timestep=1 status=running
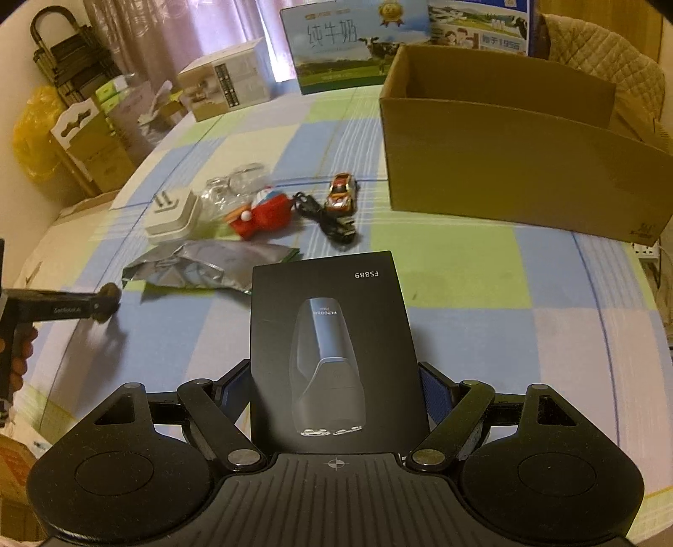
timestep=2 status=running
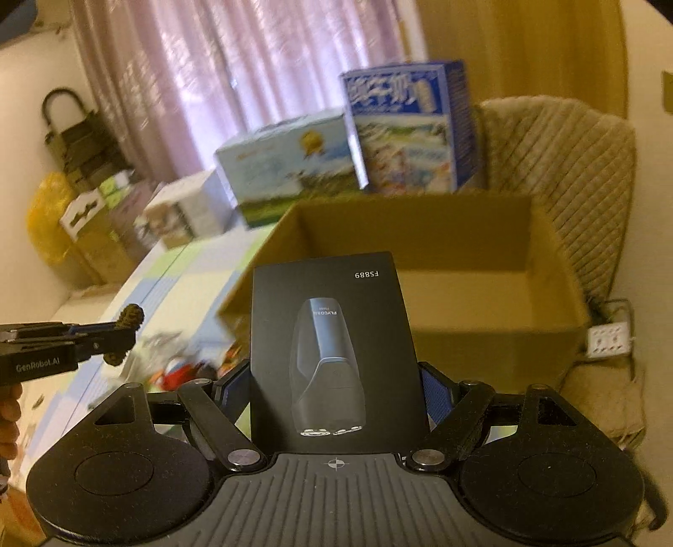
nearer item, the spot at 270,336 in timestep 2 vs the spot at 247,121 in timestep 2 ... The spot at 270,336 in timestep 2
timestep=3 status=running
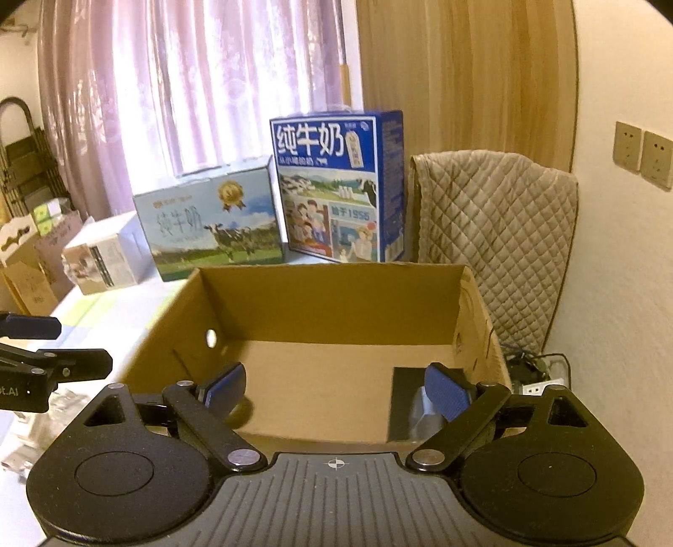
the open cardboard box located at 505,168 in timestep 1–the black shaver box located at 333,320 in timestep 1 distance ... 22 centimeters
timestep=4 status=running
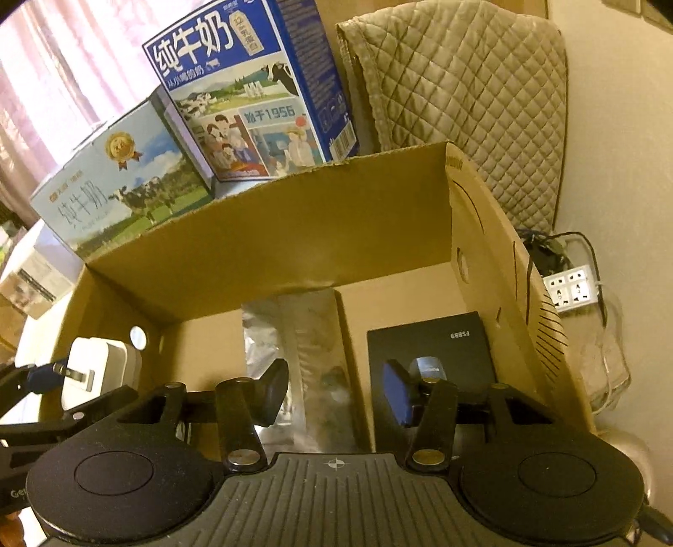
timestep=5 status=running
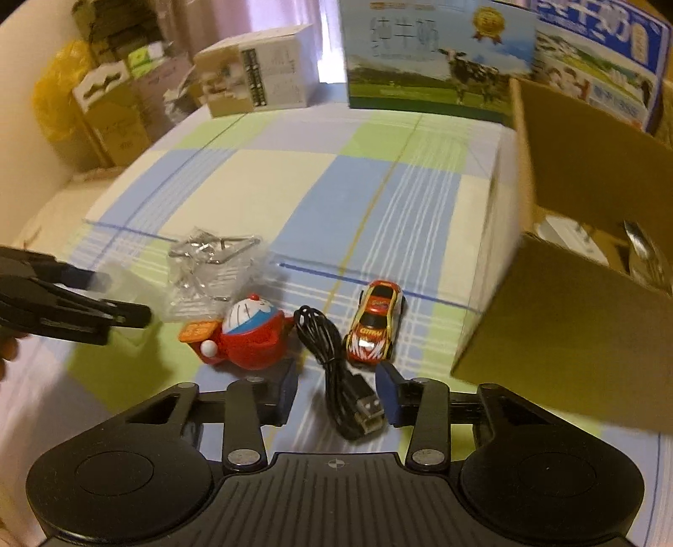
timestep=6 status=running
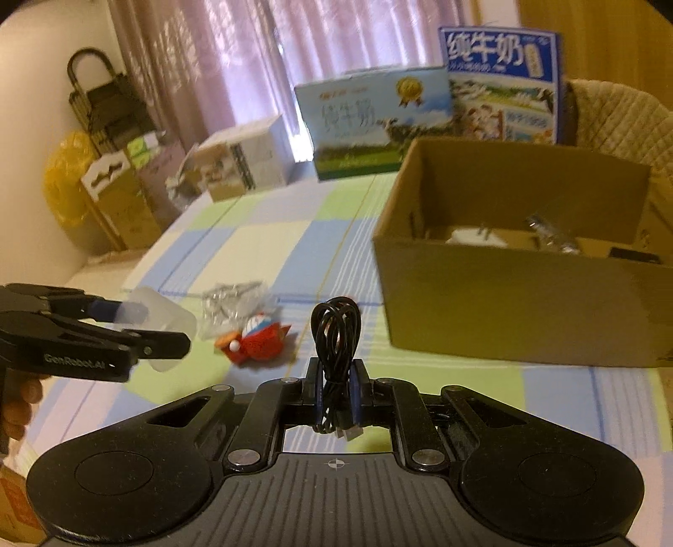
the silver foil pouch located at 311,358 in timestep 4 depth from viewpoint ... 22 centimeters
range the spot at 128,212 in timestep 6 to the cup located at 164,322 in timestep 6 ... 120 centimeters
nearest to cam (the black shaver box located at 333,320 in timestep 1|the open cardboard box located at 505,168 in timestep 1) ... The black shaver box
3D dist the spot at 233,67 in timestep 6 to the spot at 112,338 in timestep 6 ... 163 centimeters
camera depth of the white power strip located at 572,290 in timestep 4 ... 46 centimeters
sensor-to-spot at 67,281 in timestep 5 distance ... 20 centimeters
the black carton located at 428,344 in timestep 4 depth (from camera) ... 19 centimeters
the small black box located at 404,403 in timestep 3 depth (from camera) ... 29 centimeters
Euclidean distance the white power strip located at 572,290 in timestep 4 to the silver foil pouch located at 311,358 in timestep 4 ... 51 centimeters
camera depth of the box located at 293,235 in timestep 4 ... 24 centimeters
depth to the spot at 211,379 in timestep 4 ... 28 centimeters
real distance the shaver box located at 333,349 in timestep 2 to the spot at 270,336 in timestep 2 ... 3 centimeters
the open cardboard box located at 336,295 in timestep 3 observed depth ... 38 centimeters
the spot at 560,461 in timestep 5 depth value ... 5 centimeters
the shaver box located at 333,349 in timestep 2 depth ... 12 centimeters
